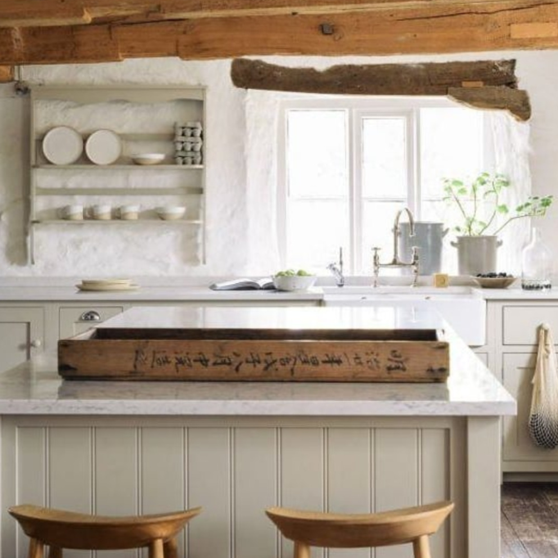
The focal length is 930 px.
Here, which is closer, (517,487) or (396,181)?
(517,487)

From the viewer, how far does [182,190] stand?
18.3 feet

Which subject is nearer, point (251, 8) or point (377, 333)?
point (377, 333)

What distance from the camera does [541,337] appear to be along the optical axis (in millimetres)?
4894

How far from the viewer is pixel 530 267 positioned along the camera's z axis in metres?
5.41

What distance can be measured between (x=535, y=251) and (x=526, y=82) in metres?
1.02

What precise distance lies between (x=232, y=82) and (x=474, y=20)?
1.47 m

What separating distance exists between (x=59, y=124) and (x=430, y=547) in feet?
13.9

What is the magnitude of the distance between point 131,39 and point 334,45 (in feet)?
3.66

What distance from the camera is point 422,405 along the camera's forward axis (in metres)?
1.88

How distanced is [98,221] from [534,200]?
258 centimetres

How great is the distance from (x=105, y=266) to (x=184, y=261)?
0.48m

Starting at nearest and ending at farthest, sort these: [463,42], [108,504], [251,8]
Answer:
[108,504]
[251,8]
[463,42]

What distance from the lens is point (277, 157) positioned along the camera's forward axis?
18.9 ft

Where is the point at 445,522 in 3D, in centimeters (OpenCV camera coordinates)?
(35, 52, 199)

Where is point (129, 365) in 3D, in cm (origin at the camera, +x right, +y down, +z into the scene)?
(-34, 20, 212)

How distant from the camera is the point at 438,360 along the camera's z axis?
207 centimetres

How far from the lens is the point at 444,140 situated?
579cm

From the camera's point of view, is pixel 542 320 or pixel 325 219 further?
pixel 325 219

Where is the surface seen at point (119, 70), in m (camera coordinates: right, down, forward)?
(-0.96, -1.25, 5.60)

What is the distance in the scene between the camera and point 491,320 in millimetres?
4949

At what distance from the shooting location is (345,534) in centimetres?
173

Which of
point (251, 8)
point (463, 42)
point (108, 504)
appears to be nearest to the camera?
point (108, 504)
